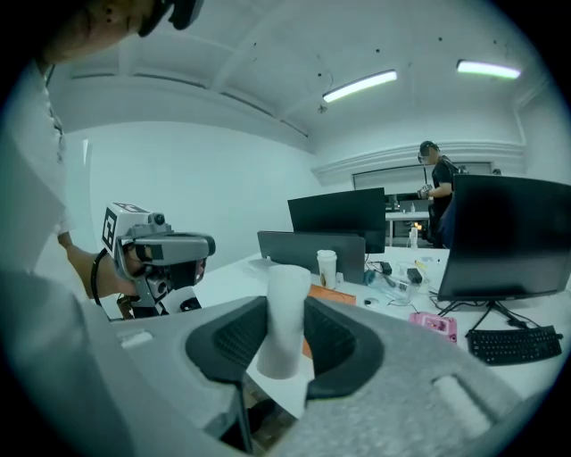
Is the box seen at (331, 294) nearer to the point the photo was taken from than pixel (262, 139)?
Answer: Yes
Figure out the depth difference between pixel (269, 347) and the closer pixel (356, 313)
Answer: Just about 0.03 meters.
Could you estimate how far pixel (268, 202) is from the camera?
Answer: 2.33 meters.
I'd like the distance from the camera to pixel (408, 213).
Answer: Its depth is about 2.67 meters.
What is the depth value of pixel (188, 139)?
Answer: 1.35 meters or so.
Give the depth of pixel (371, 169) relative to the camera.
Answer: Its depth is about 2.98 meters.
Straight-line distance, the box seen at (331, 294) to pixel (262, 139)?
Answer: Close to 2.75 meters.
